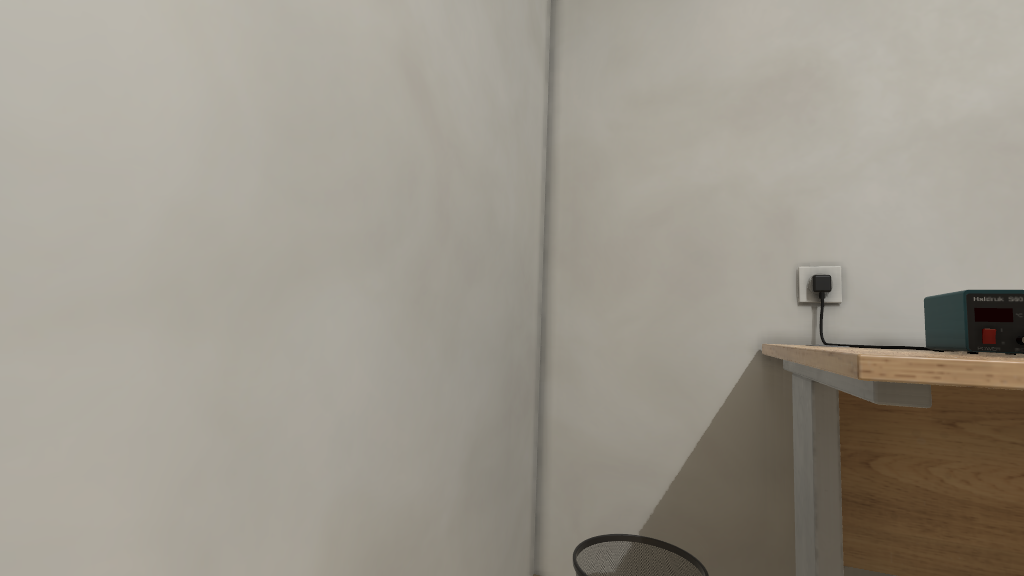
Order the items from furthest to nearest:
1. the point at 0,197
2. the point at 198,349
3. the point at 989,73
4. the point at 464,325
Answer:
the point at 989,73 → the point at 464,325 → the point at 198,349 → the point at 0,197

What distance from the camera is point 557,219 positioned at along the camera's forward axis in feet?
4.320

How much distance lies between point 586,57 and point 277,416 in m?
1.254

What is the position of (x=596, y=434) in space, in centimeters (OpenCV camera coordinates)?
(22.3, 38.6, 121.8)

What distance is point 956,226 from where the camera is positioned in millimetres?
983

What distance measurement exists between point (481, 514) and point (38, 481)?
76.0 centimetres

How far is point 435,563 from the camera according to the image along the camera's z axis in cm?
77.6

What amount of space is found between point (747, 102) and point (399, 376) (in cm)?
107.7

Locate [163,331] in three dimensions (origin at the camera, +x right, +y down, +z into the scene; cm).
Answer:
(-28.7, 3.6, 38.0)

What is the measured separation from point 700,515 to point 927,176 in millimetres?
918

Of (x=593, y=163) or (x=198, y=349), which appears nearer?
(x=198, y=349)

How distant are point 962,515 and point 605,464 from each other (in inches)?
26.57

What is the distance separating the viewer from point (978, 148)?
3.223 feet

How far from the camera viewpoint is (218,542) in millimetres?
424

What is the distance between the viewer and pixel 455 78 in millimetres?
841

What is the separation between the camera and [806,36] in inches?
44.32

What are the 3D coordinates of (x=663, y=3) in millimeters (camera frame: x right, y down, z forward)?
(415, -779, 1264)

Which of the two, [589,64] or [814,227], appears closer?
[814,227]

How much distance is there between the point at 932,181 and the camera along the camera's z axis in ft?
3.301

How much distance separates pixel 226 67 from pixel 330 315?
0.273 meters

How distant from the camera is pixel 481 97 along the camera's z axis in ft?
3.093

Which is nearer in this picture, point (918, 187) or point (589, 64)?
point (918, 187)

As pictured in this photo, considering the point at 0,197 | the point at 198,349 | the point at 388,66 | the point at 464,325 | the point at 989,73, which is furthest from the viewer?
the point at 989,73
